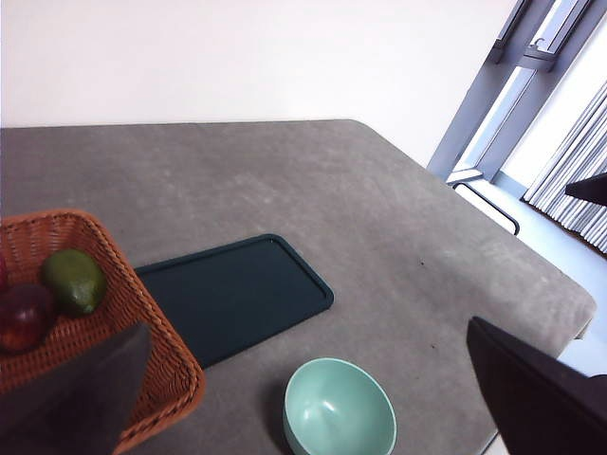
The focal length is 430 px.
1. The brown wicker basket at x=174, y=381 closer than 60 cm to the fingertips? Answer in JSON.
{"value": true}
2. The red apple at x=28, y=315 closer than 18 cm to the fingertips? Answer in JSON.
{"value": false}
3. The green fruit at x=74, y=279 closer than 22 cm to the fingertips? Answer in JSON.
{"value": false}
